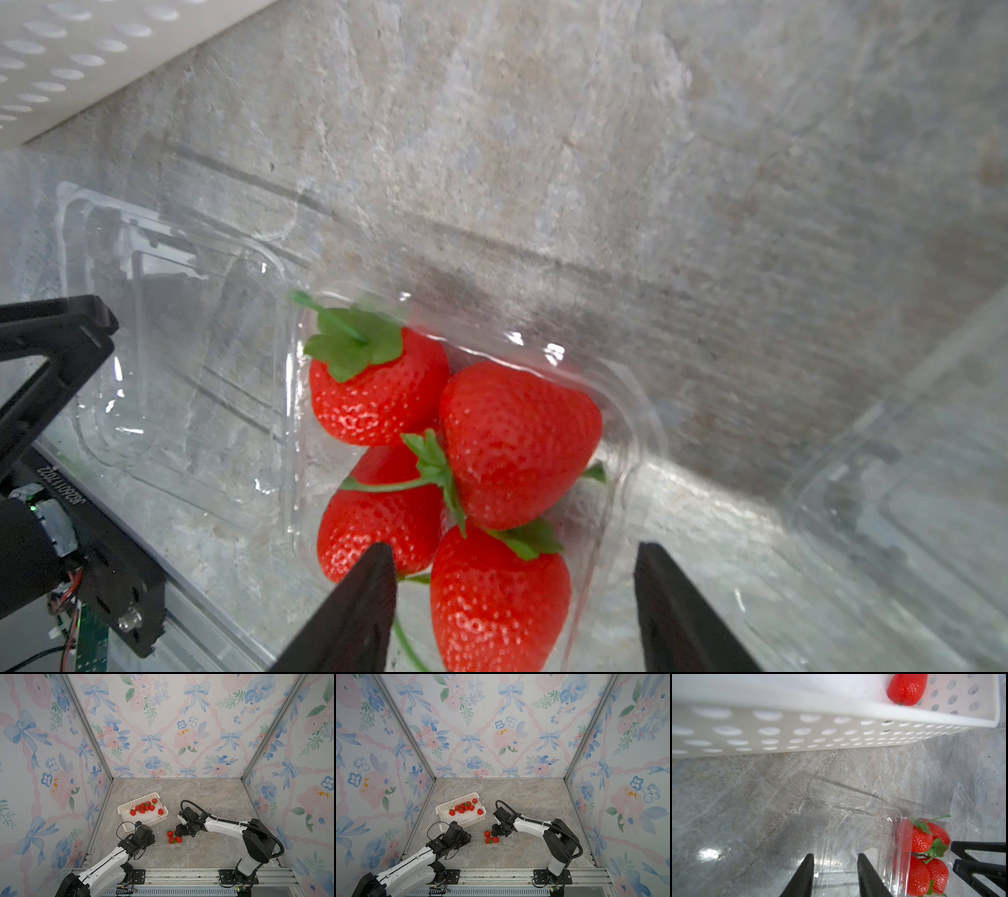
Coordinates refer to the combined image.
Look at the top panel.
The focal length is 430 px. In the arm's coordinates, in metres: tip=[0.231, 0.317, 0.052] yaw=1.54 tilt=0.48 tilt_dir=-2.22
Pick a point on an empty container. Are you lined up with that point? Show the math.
Empty container: pixel (928, 502)
Going straight down, the gripper lands at: (551, 519)
Error right in the image ≈ 0.084 m
Error up in the image ≈ 0.013 m
Image right, in the arm's axes = (cos(yaw), sin(yaw)) = (cos(1.54), sin(1.54)) = (0.031, 1.000)
Image up, in the arm's axes = (-sin(yaw), cos(yaw)) = (-1.000, 0.031)
Move = error right × image right + error up × image up = 0.084 × (0.031, 1.000) + 0.013 × (-1.000, 0.031) = (-0.010, 0.084) m
Target = tip + move = (0.231, 0.317) + (-0.010, 0.084) = (0.221, 0.401) m
Distance to move = √((-0.010)² + 0.084²) = 0.085 m
Lined up (within 0.02 m)? 0.085 ≥ 0.02, so no
